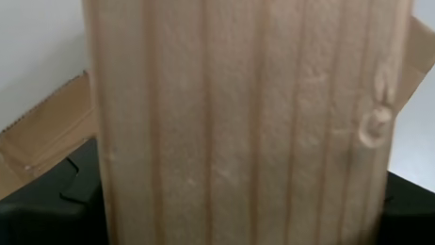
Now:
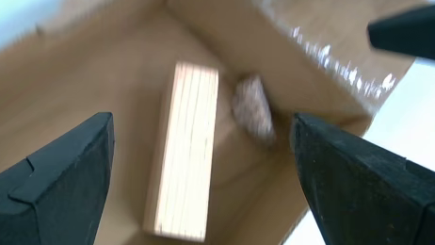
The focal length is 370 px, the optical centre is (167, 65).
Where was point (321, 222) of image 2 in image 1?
on the gripper
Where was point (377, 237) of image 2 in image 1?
on the gripper
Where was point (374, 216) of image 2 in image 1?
on the gripper
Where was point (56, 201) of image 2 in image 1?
on the gripper
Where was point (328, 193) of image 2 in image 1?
on the gripper
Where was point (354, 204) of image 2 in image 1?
on the gripper
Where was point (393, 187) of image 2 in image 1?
on the gripper
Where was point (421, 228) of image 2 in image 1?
on the gripper
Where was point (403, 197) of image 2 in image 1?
on the gripper
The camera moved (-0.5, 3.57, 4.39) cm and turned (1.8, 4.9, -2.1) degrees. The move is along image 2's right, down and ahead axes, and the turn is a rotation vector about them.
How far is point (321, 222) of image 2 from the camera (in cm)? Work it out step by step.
Match in image 1: it moves with the camera, so can't triangulate
Depth ≈ 8.8 cm
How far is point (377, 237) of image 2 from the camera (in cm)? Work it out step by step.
Match in image 1: it moves with the camera, so can't triangulate
Depth ≈ 6.7 cm
